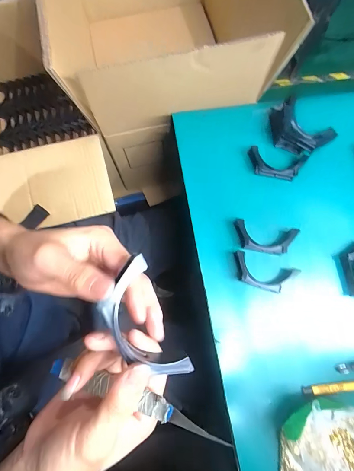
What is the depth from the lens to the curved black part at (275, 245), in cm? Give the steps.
Edge pixels: (233, 222), (298, 234)
Actual span parallel to the image plane ≈ 9.8 cm
Span in the image = √((298 − 233)² + (234 − 222)²) = 66 px
Focal length ≈ 260 px
Distance from the camera = focal length × actual span / span in the image = 260 × 9.8 / 66 = 38.6 cm
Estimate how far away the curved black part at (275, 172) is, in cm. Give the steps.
Edge pixels: (247, 152), (306, 162)
Actual span parallel to the image plane ≈ 9.3 cm
Span in the image = √((306 − 247)² + (162 − 152)²) = 60 px
Distance from the camera = focal length × actual span / span in the image = 260 × 9.3 / 60 = 40.3 cm
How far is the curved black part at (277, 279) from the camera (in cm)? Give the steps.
Edge pixels: (233, 252), (298, 274)
Actual span parallel to the image plane ≈ 9.8 cm
Span in the image = √((298 − 233)² + (274 − 252)²) = 69 px
Distance from the camera = focal length × actual span / span in the image = 260 × 9.8 / 69 = 36.9 cm
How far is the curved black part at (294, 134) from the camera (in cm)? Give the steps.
Edge pixels: (271, 108), (320, 147)
Actual span parallel to the image plane ≈ 10.1 cm
Span in the image = √((320 − 271)² + (147 − 108)²) = 63 px
Distance from the camera = focal length × actual span / span in the image = 260 × 10.1 / 63 = 41.7 cm
